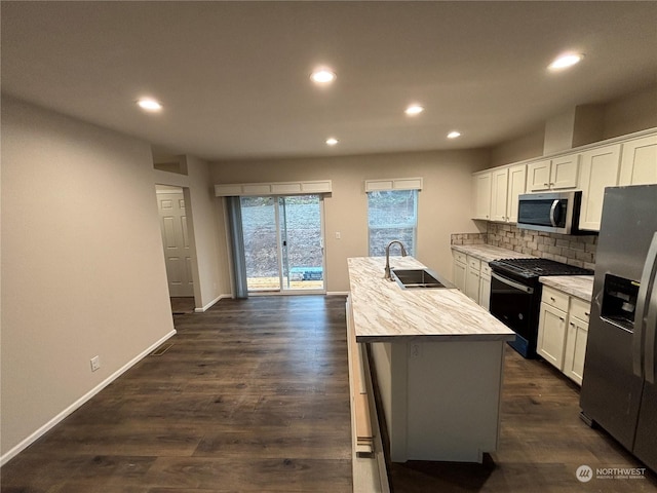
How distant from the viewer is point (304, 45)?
1.44 metres

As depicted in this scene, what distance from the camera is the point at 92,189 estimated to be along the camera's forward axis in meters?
2.54

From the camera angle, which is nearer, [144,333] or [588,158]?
[588,158]

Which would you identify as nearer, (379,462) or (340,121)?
(379,462)

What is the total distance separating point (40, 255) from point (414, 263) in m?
3.35

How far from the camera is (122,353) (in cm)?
282

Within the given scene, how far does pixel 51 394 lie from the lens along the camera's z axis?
211 cm

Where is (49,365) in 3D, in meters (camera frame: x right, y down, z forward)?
(-2.19, 0.93, 2.09)

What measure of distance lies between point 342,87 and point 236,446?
269 centimetres

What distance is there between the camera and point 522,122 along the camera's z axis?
3006mm

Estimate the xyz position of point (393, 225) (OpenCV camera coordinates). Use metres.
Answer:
(1.19, -0.38, 4.84)

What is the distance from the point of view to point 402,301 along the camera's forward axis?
73.8 inches

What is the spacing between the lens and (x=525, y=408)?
211cm

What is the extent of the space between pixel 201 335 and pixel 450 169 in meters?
4.65

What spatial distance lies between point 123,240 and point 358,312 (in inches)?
108

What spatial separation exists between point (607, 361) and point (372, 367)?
65.8 inches

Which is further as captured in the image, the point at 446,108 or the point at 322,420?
the point at 446,108

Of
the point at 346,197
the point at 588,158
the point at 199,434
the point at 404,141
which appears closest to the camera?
the point at 199,434

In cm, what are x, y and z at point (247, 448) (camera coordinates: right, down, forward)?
(-56, 141, 186)

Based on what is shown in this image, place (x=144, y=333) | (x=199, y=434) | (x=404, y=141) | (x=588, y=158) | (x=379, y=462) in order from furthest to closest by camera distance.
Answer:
1. (x=404, y=141)
2. (x=144, y=333)
3. (x=588, y=158)
4. (x=199, y=434)
5. (x=379, y=462)

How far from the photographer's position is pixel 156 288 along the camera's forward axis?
337cm

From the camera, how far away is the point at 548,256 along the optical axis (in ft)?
10.7

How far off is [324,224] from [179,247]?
112 inches
